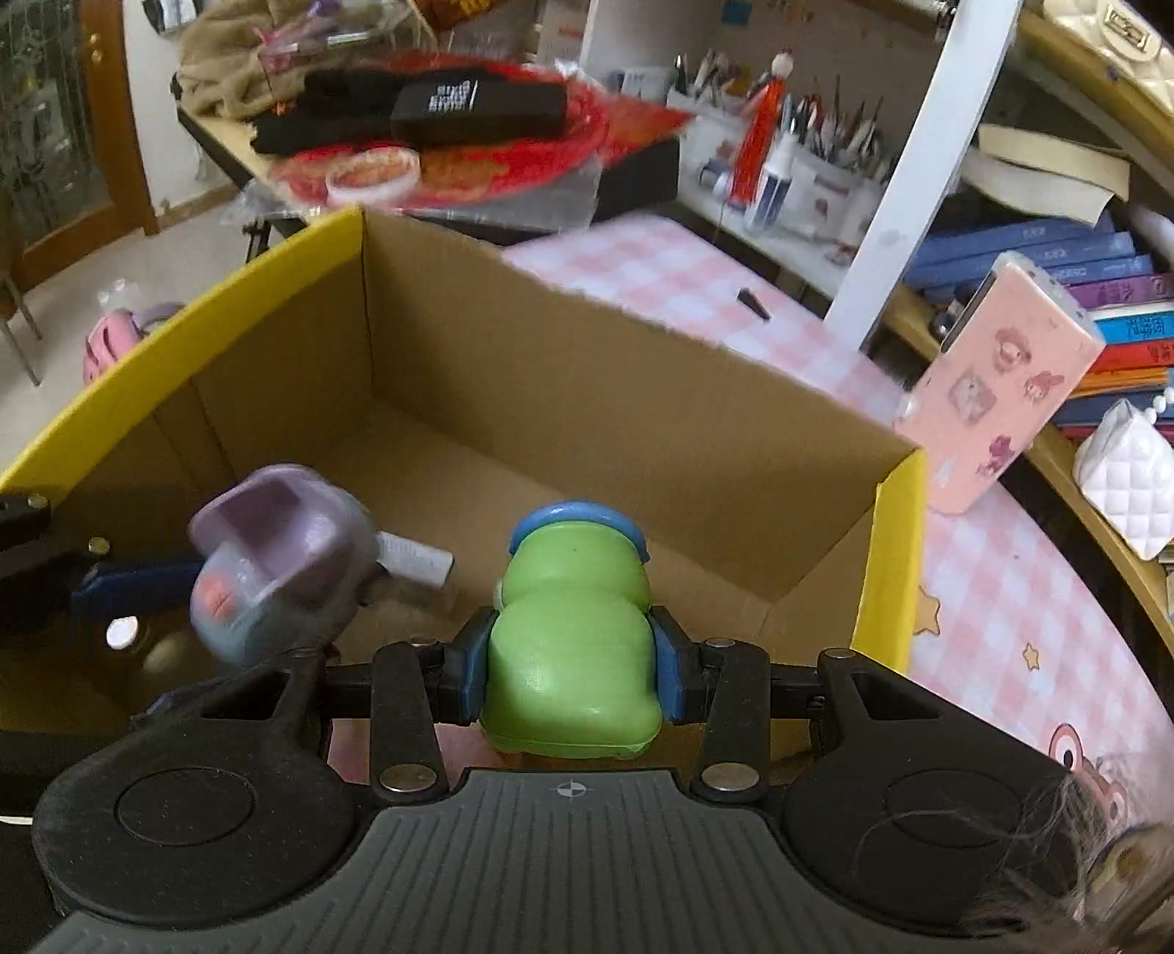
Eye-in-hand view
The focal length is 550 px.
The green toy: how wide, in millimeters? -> 36 millimetres
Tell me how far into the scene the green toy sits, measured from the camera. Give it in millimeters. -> 114 millimetres
